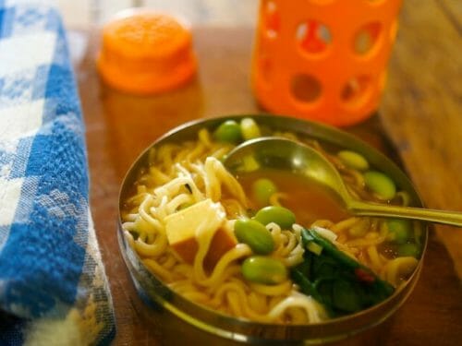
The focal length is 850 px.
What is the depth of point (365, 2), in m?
0.419
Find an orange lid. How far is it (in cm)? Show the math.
Position in the image: (146, 53)
Edges: (101, 50), (194, 55)
Span in the image = sqrt((194 - 101)^2 + (55 - 50)^2) = 93 px
True span ≈ 5.3 cm
Depth = focal length * true span / span in the image = 850 * 5.3 / 93 = 48.4 cm
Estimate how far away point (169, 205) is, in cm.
35.0
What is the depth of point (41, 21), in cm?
42.5
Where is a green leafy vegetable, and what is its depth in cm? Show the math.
Position in the image: (337, 279)
Edges: (304, 257), (377, 303)
Span in the image = sqrt((377 - 304)^2 + (303 - 257)^2) = 86 px
True span ≈ 3.3 cm
Depth = focal length * true span / span in the image = 850 * 3.3 / 86 = 32.6 cm
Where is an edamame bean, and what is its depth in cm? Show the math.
Position in the image: (264, 270)
Edges: (241, 267), (286, 274)
Span in the image = sqrt((286 - 241)^2 + (274 - 267)^2) = 46 px
True span ≈ 1.7 cm
Depth = focal length * true span / span in the image = 850 * 1.7 / 46 = 31.4 cm
